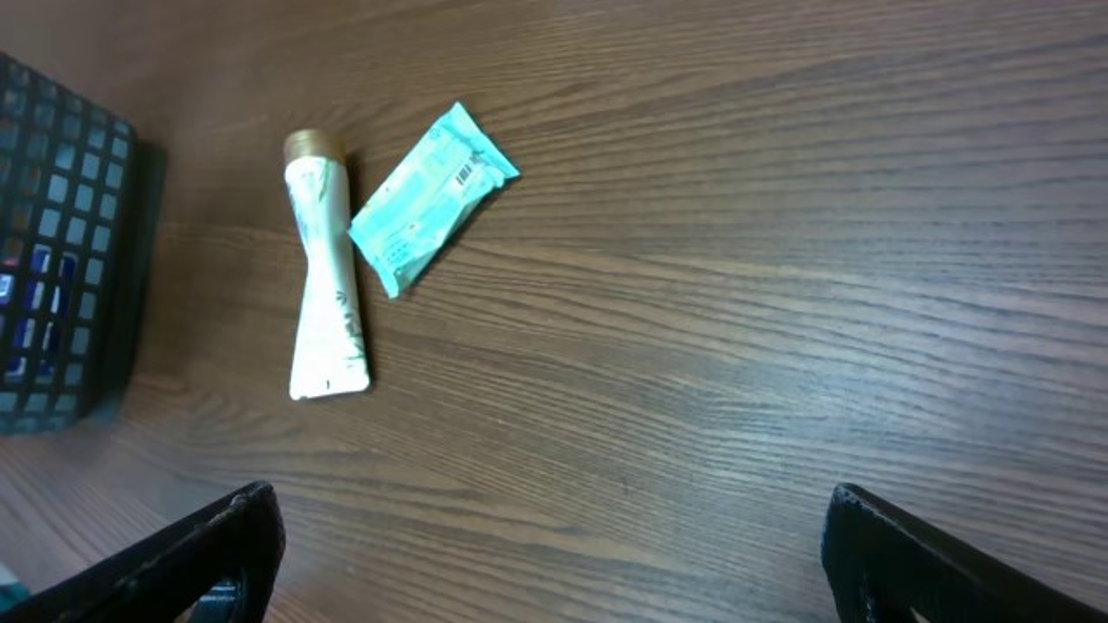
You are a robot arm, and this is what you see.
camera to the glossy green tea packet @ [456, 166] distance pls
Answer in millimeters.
Estimated at 402 millimeters.
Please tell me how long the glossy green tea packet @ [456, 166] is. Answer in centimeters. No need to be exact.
Somewhere around 12 centimeters.
